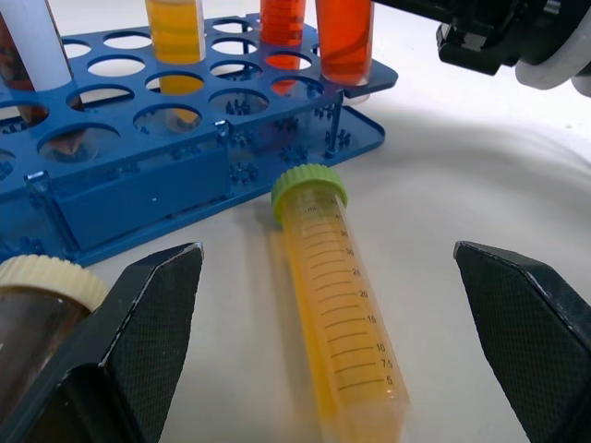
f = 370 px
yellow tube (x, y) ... 332,309
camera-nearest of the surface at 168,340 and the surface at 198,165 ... the surface at 168,340
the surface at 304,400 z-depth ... 12.6 centimeters
